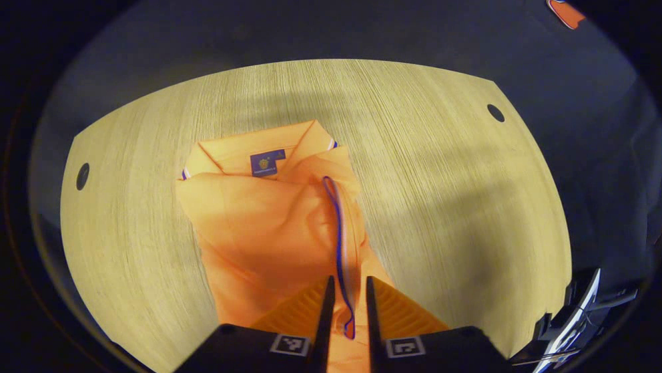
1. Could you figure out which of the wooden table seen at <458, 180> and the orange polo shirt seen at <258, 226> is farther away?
the wooden table
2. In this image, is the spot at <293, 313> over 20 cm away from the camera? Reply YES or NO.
NO
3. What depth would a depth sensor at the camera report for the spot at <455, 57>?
about 35.1 cm
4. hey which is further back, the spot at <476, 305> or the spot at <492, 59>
the spot at <492, 59>
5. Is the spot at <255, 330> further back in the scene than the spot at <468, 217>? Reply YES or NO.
NO
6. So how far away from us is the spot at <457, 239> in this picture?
about 24.1 cm
